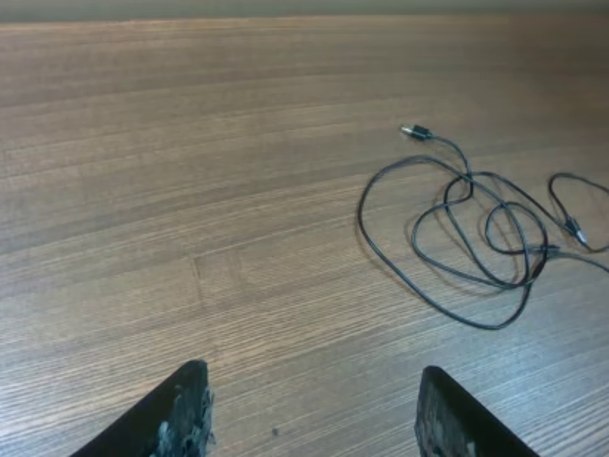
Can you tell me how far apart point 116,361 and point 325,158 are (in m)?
0.269

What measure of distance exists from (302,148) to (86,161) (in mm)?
202

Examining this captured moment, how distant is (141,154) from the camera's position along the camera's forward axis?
0.441m

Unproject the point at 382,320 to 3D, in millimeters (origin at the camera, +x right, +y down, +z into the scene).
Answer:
(70, 82, 428)

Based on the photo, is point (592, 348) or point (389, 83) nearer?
point (592, 348)

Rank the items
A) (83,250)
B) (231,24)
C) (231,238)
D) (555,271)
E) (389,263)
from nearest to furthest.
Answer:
1. (83,250)
2. (231,238)
3. (389,263)
4. (555,271)
5. (231,24)

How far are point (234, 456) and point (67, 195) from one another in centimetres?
24.9

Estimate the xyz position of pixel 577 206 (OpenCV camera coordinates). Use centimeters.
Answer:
(32.5, -2.6, 55.7)

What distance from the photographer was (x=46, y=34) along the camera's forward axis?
0.473 m

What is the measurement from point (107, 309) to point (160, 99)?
0.213m

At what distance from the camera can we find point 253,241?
43.1 centimetres

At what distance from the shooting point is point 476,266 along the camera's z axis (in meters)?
0.480

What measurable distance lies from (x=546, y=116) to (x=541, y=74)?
79mm

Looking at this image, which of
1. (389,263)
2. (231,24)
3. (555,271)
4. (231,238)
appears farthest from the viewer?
(231,24)

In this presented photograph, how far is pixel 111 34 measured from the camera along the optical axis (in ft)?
1.618

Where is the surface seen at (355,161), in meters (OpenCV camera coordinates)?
(0.054, -0.070, 0.501)

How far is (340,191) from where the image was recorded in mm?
479

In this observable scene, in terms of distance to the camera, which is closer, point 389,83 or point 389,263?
point 389,263

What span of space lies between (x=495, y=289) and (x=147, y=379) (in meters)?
0.332

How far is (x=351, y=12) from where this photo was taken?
24.40 inches

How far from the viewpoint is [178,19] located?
1.720ft

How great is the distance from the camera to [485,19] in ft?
2.225

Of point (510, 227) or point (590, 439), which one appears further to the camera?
point (510, 227)
